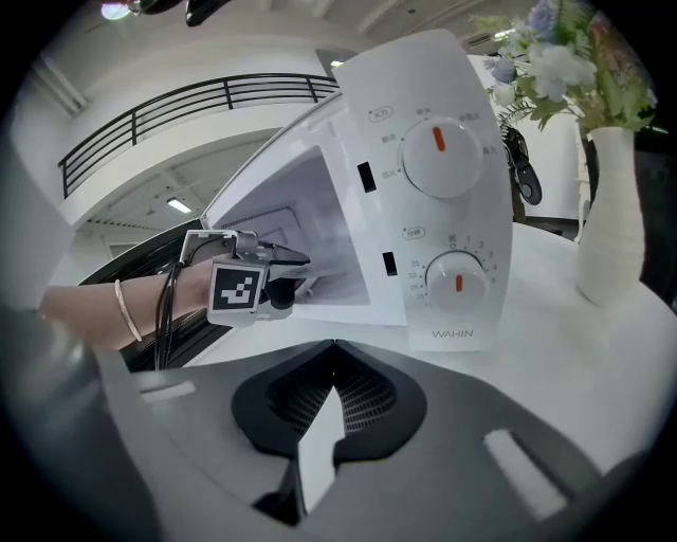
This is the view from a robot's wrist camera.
Comparing the spot at x=223, y=260 and the control panel at pixel x=439, y=190, the smaller distance from the camera belongs to the control panel at pixel x=439, y=190.
Comparing the spot at x=289, y=293 and the spot at x=349, y=276, the smaller distance from the camera belongs to the spot at x=289, y=293.
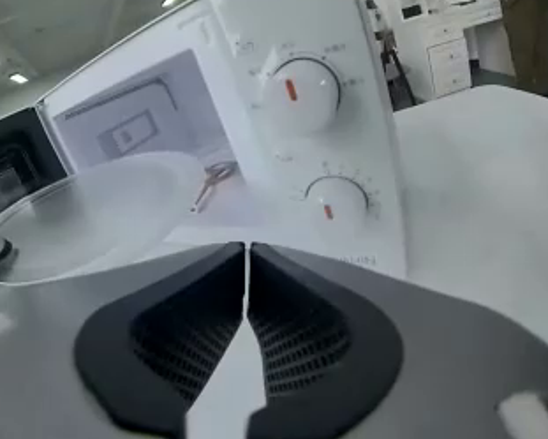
Comparing the spot at x=476, y=122 and the spot at x=118, y=148, the smaller distance from the camera belongs to the spot at x=476, y=122.
Comparing the spot at x=177, y=73 and the spot at x=337, y=115, the smaller distance from the camera belongs to the spot at x=337, y=115.
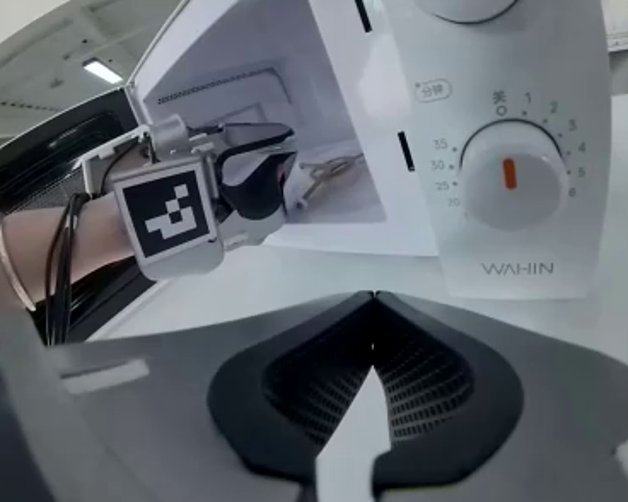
Comparing the spot at x=255, y=11 and the spot at x=231, y=163, the smaller distance from the camera belongs to the spot at x=255, y=11.
Comparing the spot at x=412, y=28 and the spot at x=273, y=183, the smaller distance from the camera belongs to the spot at x=412, y=28.
